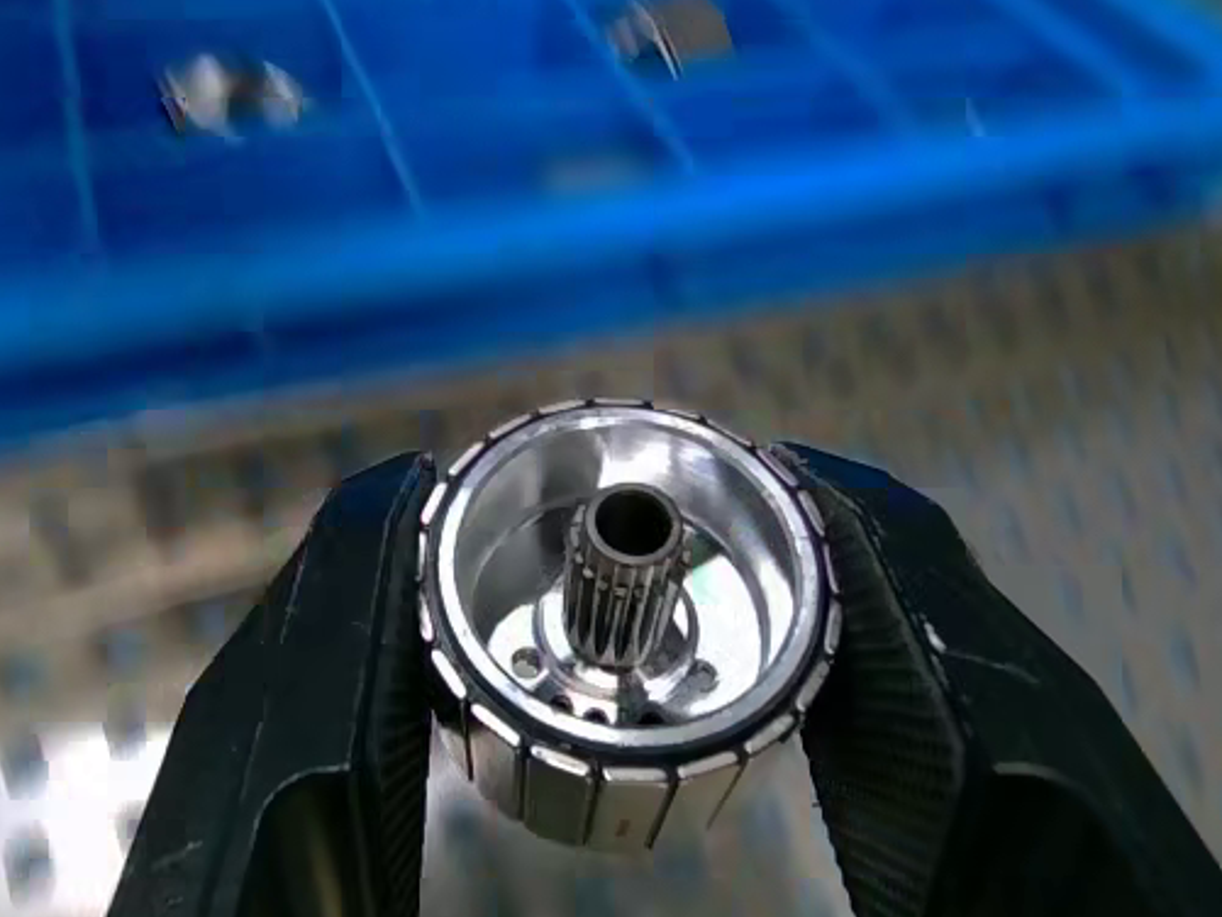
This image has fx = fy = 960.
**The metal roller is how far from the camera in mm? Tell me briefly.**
About 77 millimetres.

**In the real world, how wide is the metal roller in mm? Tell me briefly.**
33 millimetres

